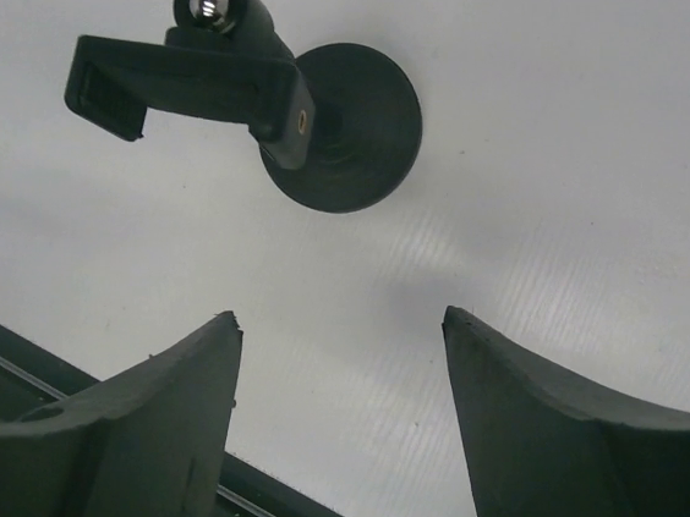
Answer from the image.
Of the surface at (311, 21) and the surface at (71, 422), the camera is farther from the surface at (311, 21).
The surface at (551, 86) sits 0.29 metres from the camera.
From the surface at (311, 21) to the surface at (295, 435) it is 0.29 metres.
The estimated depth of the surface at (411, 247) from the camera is 0.31 metres.
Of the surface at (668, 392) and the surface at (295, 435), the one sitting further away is the surface at (295, 435).
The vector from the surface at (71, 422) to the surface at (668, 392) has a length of 0.31 metres.
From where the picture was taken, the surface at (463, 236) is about 0.31 metres away.
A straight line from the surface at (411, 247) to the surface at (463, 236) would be 0.03 metres long.
